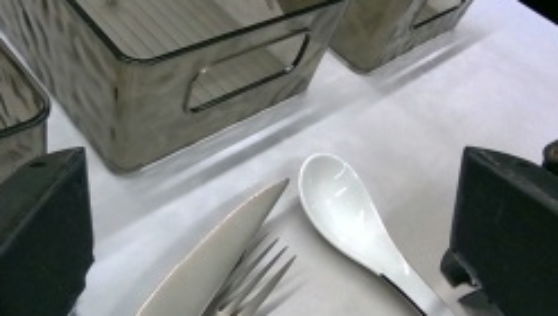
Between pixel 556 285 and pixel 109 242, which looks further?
pixel 109 242

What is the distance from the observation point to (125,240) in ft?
0.73

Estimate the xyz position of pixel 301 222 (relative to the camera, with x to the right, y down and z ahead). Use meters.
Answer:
(0.011, 0.033, 0.260)

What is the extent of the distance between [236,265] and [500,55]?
1.111 feet

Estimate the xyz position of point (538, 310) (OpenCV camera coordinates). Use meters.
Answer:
(0.040, 0.024, 0.081)

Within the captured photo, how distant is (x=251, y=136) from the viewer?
288 mm

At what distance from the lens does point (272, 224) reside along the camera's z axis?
253 mm

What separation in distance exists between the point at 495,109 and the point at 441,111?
0.05 metres

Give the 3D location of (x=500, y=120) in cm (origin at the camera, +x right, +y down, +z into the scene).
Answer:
(16.2, -2.8, 37.6)

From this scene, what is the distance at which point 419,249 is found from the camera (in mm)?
273

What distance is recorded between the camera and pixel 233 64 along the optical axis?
32.3cm

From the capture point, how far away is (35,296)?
7.1 centimetres

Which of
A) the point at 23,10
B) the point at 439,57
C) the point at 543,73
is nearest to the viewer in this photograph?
the point at 23,10

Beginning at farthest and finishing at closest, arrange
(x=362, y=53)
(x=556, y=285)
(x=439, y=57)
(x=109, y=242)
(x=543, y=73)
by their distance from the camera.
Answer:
1. (x=543, y=73)
2. (x=439, y=57)
3. (x=362, y=53)
4. (x=109, y=242)
5. (x=556, y=285)

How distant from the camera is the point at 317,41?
0.928ft

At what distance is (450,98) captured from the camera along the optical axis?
1.232 feet

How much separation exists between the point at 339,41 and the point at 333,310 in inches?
7.94

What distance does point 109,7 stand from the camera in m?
0.32

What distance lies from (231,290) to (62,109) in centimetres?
13.3

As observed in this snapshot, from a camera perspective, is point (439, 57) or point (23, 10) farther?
point (439, 57)

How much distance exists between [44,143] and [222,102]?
0.11m

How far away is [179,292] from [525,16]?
0.47 meters

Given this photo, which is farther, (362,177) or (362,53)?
(362,53)
